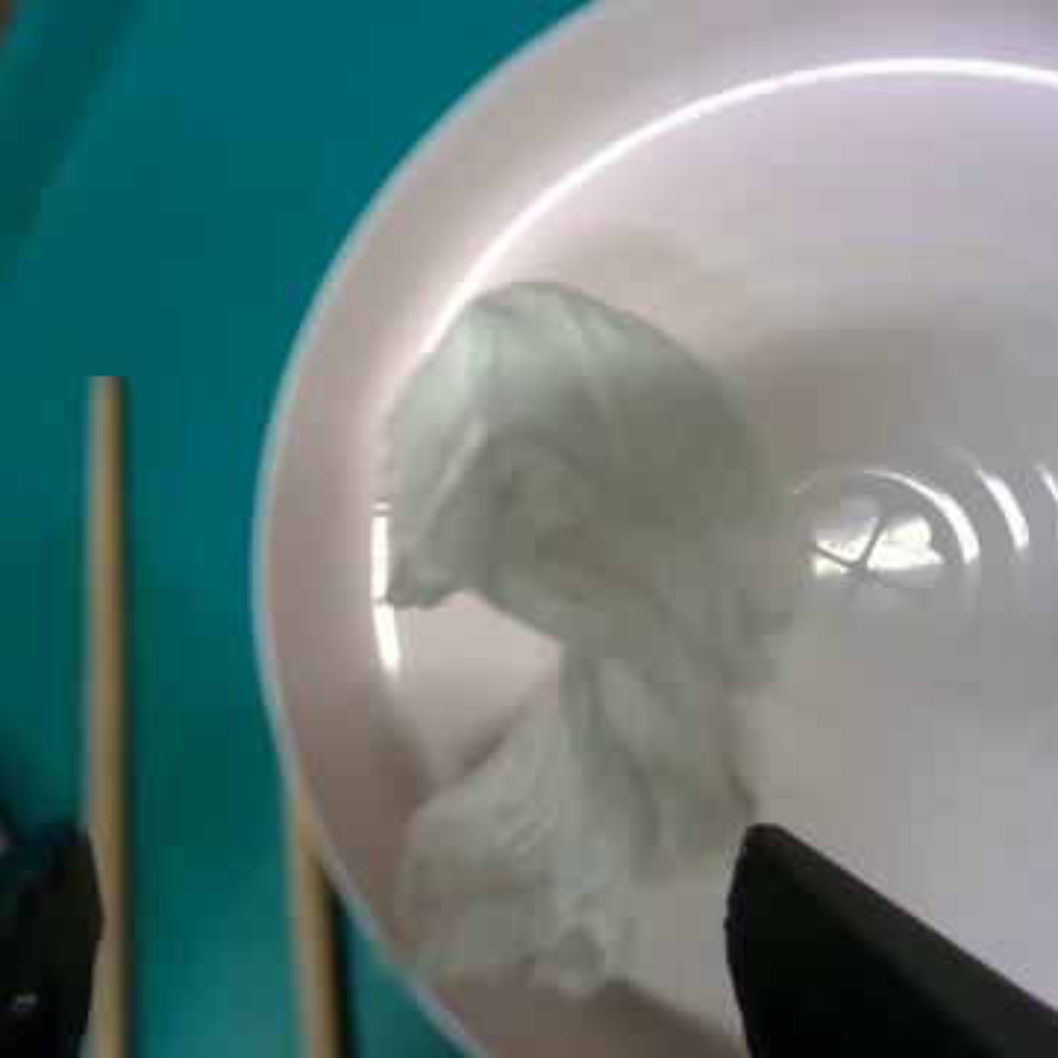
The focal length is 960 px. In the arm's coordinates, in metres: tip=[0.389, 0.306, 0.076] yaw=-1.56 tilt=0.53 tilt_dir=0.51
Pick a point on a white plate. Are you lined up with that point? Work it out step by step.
White plate: at (1033, 442)
Going straight down, the gripper lands at: (519, 742)
Offset right in the image ≈ 0.078 m
Offset up in the image ≈ 0.050 m
Image right, in the arm's axes = (cos(yaw), sin(yaw)) = (cos(-1.56), sin(-1.56)) = (0.011, -1.000)
Image up, in the arm's axes = (-sin(yaw), cos(yaw)) = (1.000, 0.011)
Move = offset right * image right + offset up * image up = 0.078 * (0.011, -1.000) + 0.050 * (1.000, 0.011) = (0.051, -0.077) m
Goal = tip + move = (0.389, 0.306) + (0.051, -0.077) = (0.440, 0.229) m
Distance to move = sqrt(0.051^2 + (-0.077)^2) = 0.092 m
Lined up (within 0.02 m)? 0.092 >= 0.02, so no
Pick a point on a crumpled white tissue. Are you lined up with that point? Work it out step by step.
Crumpled white tissue: at (580, 589)
Going straight down, the gripper lands at: (519, 742)
Offset right in the image ≈ 0.010 m
Offset up in the image ≈ 0.027 m
Image right, in the arm's axes = (cos(yaw), sin(yaw)) = (cos(-1.56), sin(-1.56)) = (0.011, -1.000)
Image up, in the arm's axes = (-sin(yaw), cos(yaw)) = (1.000, 0.011)
Move = offset right * image right + offset up * image up = 0.010 * (0.011, -1.000) + 0.027 * (1.000, 0.011) = (0.027, -0.010) m
Goal = tip + move = (0.389, 0.306) + (0.027, -0.010) = (0.416, 0.296) m
Distance to move = sqrt(0.027^2 + (-0.010)^2) = 0.029 m
Lined up (within 0.02 m)? 0.029 >= 0.02, so no
